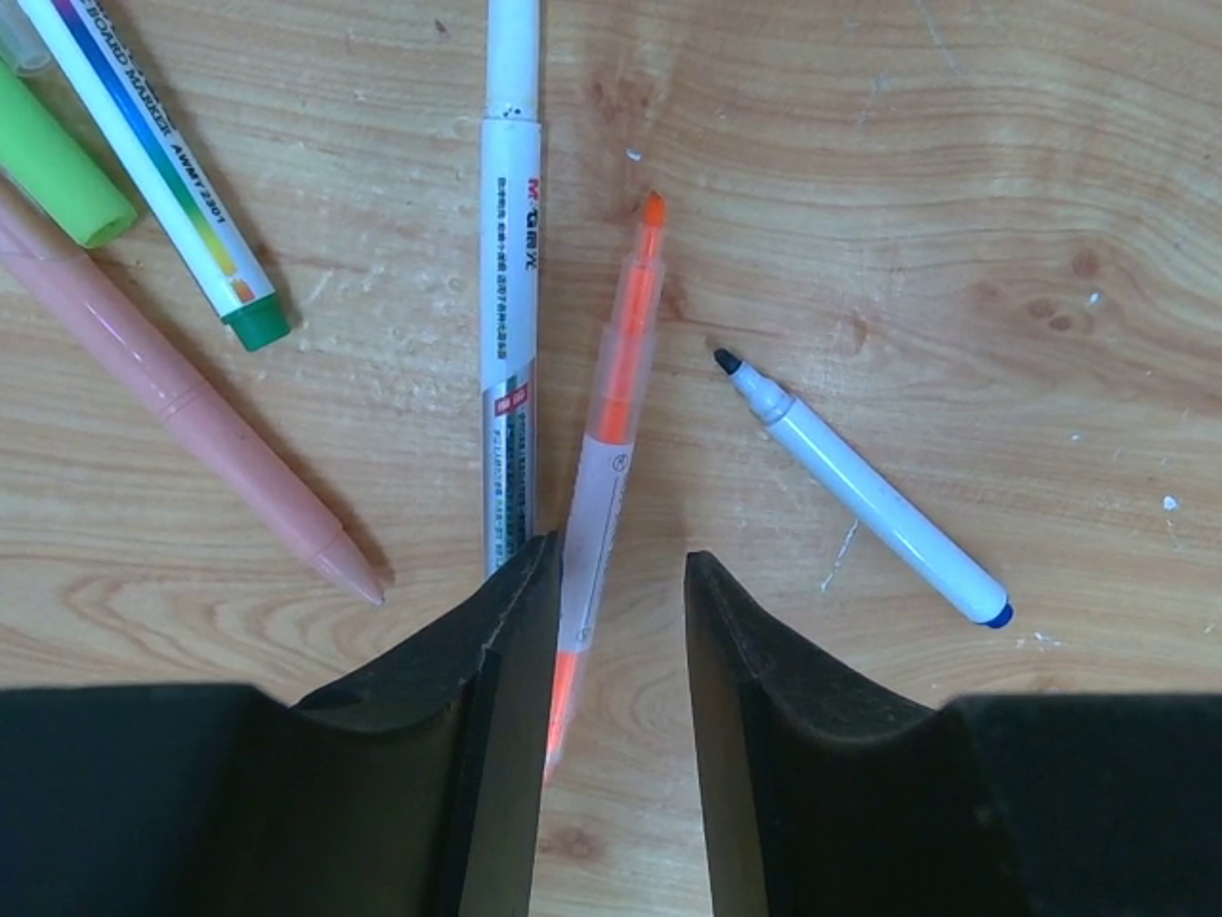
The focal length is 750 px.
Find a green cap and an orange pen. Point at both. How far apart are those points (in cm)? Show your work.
Green cap: pixel (44, 161), depth ~ 12.1 cm
Orange pen: pixel (631, 339), depth ~ 14.0 cm
Offset across the image ~ 10.0 cm
Depth offset = 14.0 - 12.1 = 1.9 cm
Total distance = sqrt(offset across the image**2 + depth offset**2) = sqrt(10.0**2 + 1.9**2) = 10.2 cm
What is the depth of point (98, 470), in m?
0.15
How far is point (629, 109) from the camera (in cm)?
12.9
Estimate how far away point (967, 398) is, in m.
0.15
